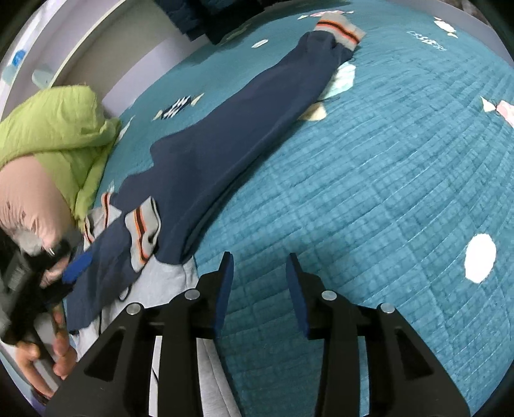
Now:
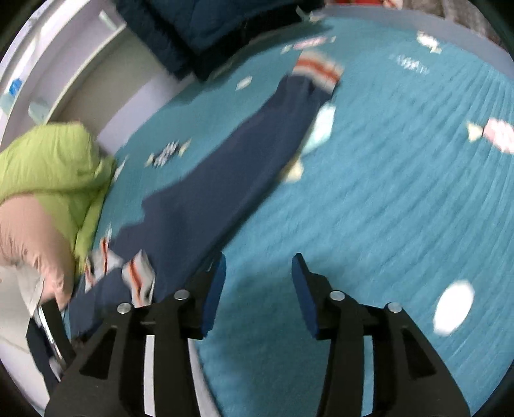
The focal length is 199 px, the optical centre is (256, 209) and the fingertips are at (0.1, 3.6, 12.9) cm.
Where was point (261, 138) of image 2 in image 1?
[282, 84]
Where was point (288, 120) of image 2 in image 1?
[310, 69]
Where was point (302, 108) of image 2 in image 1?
[324, 61]
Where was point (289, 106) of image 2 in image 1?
[310, 59]
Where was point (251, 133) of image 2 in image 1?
[272, 81]
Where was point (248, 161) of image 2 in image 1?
[269, 104]
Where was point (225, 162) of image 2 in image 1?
[244, 106]
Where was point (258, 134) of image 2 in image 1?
[279, 81]
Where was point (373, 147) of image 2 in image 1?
[394, 101]
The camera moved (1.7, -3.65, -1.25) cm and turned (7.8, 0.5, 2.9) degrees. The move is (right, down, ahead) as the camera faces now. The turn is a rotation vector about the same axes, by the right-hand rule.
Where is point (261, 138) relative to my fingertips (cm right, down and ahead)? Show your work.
Same point in image 1: (282, 84)
Lens distortion: too large to triangulate
Estimated depth ≈ 24.8 cm
Right of the camera ≈ 0.6 cm
Down from the camera ≈ -9.4 cm
Offset = (right, down, depth) - fingertips = (0.6, -9.4, 24.8) - (0.1, 3.6, 12.9) = (0.5, -13.0, 11.9) cm
Between the fingers? no
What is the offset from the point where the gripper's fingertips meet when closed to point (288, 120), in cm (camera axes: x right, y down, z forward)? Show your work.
Same point in image 1: (310, 69)
Lens distortion: too large to triangulate
Estimated depth ≈ 24.0 cm
Right of the camera ≈ 4.1 cm
Down from the camera ≈ -11.8 cm
Offset = (right, down, depth) - fingertips = (4.1, -11.8, 24.0) - (0.1, 3.6, 12.9) = (4.0, -15.4, 11.1) cm
Between the fingers? no
